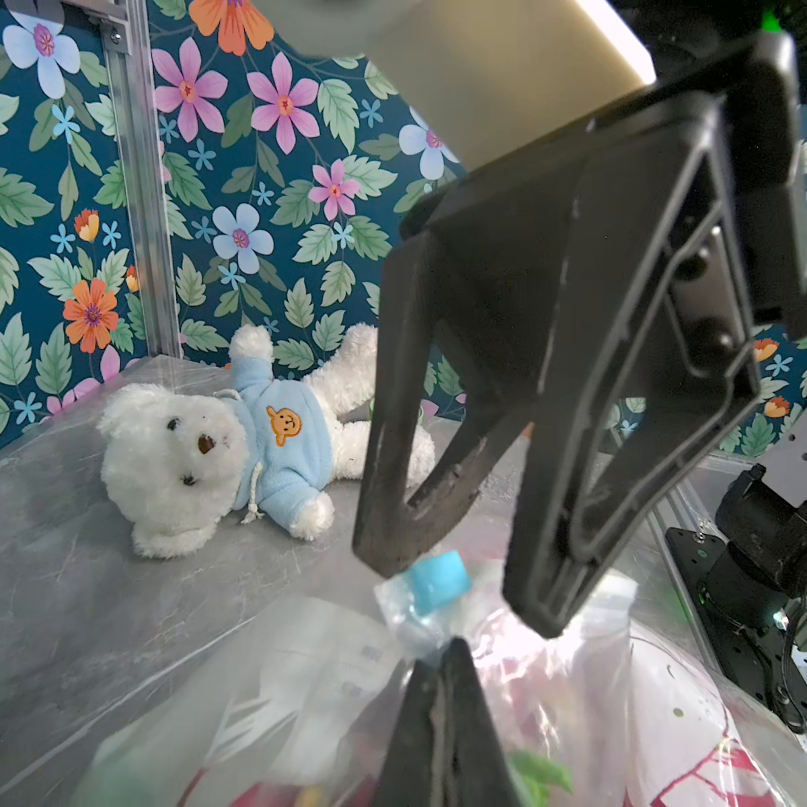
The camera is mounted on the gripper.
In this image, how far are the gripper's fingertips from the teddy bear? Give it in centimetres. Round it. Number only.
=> 38
